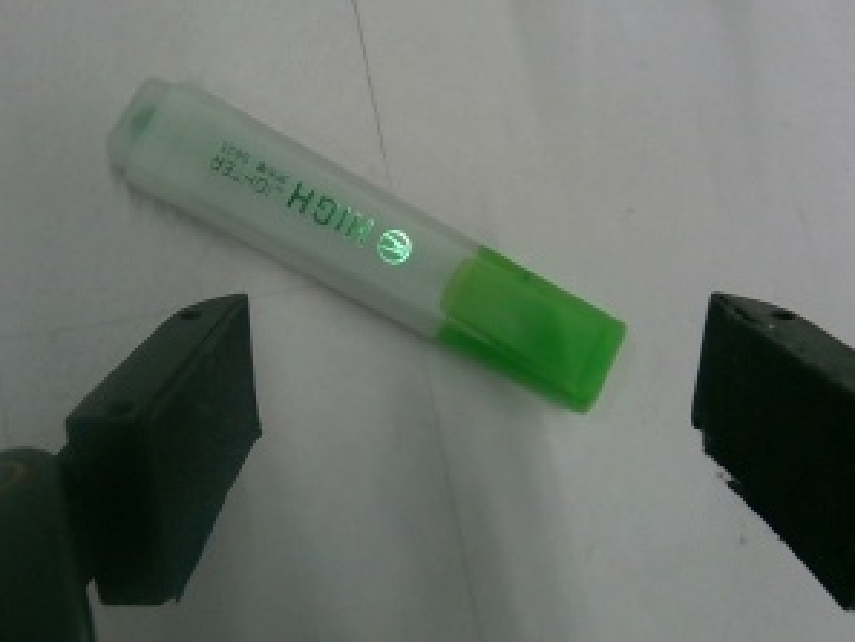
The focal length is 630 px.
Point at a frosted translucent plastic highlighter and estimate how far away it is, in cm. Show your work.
Position in the image: (367, 246)
Opposite edges: (121, 115), (610, 367)
Span in pixels = sqrt((610 - 121)**2 + (367 - 115)**2) = 550 px
Real span ~ 12.1 cm
Distance = focal length * real span / span in pixels = 630 * 12.1 / 550 = 13.9 cm
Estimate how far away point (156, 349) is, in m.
0.080
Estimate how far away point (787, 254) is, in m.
0.169
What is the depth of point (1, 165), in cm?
14.0
